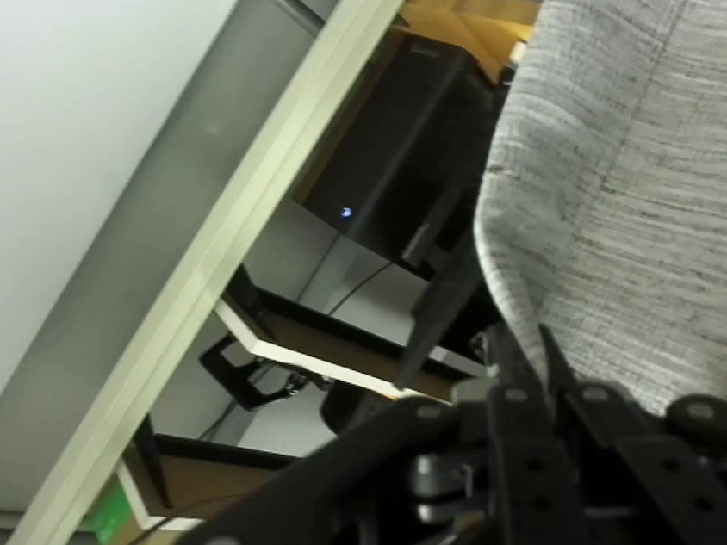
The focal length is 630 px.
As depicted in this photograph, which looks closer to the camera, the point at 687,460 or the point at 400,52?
the point at 687,460

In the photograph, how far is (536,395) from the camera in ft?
0.411

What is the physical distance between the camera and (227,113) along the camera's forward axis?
1.485 meters

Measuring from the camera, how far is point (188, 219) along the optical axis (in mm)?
1537

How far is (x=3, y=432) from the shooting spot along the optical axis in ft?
5.006

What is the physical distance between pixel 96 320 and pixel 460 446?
5.082ft

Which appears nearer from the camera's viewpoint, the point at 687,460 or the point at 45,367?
the point at 687,460

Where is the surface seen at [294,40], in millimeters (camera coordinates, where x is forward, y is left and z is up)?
(1505, 160, 544)

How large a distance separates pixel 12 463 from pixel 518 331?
1725 millimetres

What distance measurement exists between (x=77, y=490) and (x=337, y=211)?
2.377 feet

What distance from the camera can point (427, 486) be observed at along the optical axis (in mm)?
121

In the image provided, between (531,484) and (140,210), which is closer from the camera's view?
(531,484)

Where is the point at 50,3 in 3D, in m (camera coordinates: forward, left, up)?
(1.167, 0.552, 0.477)

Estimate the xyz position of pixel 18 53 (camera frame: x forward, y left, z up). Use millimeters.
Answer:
(1176, 612, 389)

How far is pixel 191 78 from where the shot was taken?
4.561ft

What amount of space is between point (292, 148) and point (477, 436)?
1.078 m

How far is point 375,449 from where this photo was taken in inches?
4.25

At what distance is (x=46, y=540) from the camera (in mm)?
1228

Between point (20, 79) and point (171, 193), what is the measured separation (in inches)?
15.11

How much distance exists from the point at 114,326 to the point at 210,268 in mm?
529

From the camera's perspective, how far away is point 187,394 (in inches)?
63.73
